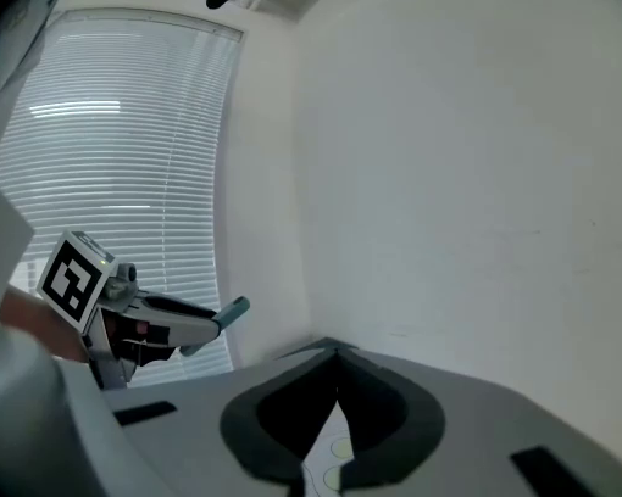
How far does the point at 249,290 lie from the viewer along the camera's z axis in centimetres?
58.5

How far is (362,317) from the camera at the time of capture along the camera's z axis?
462mm

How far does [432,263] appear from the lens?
31.2 cm

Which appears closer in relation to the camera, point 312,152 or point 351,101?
point 351,101

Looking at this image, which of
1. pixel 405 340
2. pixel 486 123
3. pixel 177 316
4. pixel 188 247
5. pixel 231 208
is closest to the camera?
pixel 177 316

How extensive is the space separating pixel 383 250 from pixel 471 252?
0.191m

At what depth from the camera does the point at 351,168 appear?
1.581 feet

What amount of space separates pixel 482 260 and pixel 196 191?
74.9 cm

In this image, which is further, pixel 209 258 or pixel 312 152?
pixel 312 152

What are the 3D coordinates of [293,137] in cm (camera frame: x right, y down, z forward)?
(-8.6, -48.0, 74.1)

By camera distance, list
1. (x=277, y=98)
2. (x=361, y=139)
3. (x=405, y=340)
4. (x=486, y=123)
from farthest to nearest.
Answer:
(x=277, y=98) → (x=361, y=139) → (x=405, y=340) → (x=486, y=123)

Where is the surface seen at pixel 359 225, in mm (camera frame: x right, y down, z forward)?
(124, -60, 467)

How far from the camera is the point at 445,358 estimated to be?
0.903 feet

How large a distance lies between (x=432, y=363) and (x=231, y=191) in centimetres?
74.2

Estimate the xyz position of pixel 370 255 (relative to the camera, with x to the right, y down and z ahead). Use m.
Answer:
(0.146, 0.016, 0.441)

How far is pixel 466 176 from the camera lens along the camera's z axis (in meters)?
0.252

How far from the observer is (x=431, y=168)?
30.7 cm

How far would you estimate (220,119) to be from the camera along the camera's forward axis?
1.950ft

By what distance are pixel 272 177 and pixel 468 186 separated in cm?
62.2

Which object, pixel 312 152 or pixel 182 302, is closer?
pixel 182 302

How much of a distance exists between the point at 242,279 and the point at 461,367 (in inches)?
24.58

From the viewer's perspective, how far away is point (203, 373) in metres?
0.465

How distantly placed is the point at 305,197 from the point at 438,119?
1.572ft
